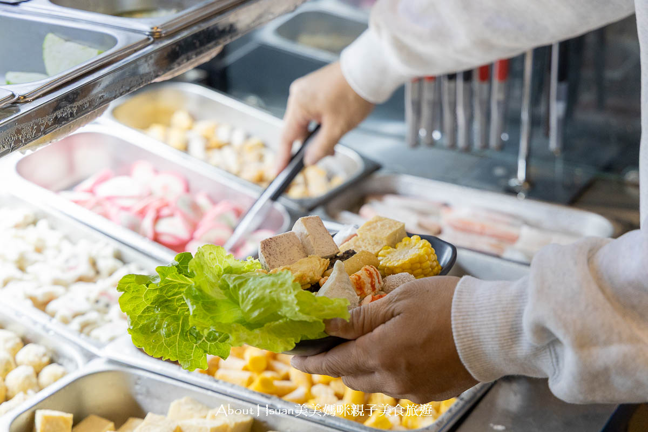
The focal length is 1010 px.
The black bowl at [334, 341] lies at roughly 77.8 centimetres from the camera.
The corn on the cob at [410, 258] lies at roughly 81.8 centimetres from the camera.
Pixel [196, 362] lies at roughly 76.8 centimetres from the camera.
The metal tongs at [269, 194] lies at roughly 123.2 centimetres from the camera.
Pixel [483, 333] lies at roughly 75.9 centimetres from the camera.
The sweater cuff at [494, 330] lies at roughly 75.4 centimetres from the camera.
